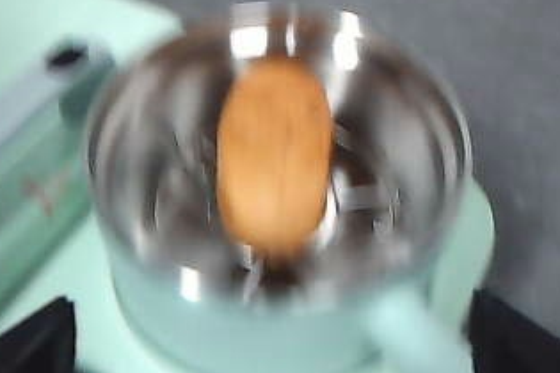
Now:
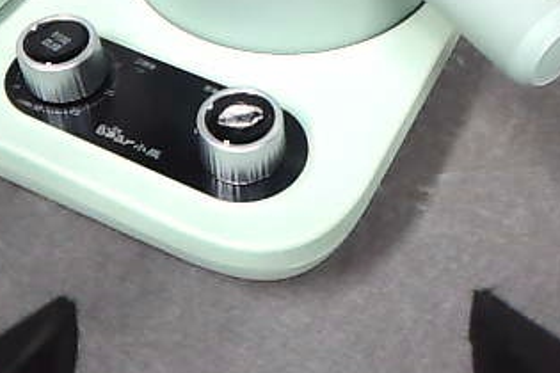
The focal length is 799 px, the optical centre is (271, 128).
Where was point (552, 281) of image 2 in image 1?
out of view
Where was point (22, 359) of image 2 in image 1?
on the gripper
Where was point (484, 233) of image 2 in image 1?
out of view
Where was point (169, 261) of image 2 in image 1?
out of view
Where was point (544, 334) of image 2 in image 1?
on the gripper
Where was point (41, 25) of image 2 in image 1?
out of view
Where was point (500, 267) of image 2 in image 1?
out of view
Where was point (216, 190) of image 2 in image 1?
out of view
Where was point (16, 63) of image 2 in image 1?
out of view
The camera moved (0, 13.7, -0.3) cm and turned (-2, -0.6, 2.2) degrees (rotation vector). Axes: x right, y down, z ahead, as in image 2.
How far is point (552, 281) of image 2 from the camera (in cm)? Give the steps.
In image 1: out of view, so can't triangulate
Depth by eye ≈ 33.9 cm
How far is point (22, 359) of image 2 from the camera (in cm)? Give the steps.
In image 1: it moves with the camera, so can't triangulate
Depth by eye ≈ 9.9 cm
